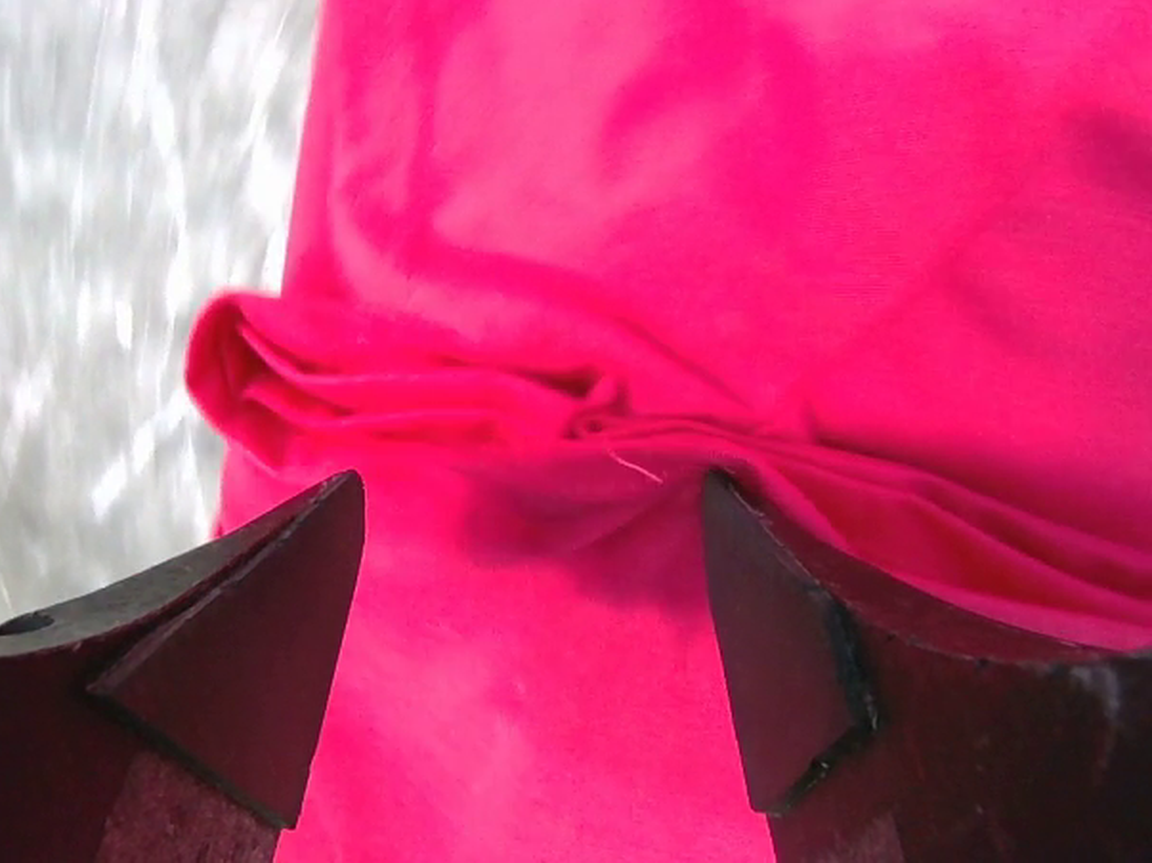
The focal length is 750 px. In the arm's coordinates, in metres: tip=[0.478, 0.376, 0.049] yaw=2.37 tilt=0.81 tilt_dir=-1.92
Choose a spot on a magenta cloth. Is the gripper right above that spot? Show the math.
Magenta cloth: at (784, 214)
Where the gripper would land: (541, 487)
Offset right in the image ≈ 0.046 m
Offset up in the image ≈ 0.053 m
Image right, in the arm's axes = (cos(yaw), sin(yaw)) = (cos(2.37), sin(2.37)) = (-0.717, 0.697)
Image up, in the arm's axes = (-sin(yaw), cos(yaw)) = (-0.697, -0.717)
Move = offset right × image right + offset up × image up = 0.046 × (-0.717, 0.697) + 0.053 × (-0.697, -0.717) = (-0.070, -0.006) m
New position = tip + move = (0.478, 0.376) + (-0.070, -0.006) = (0.408, 0.370) m
Length of the move = √((-0.070)² + (-0.006)²) = 0.070 m
Lined up (within 0.02 m)? 0.070 ≥ 0.02, so no
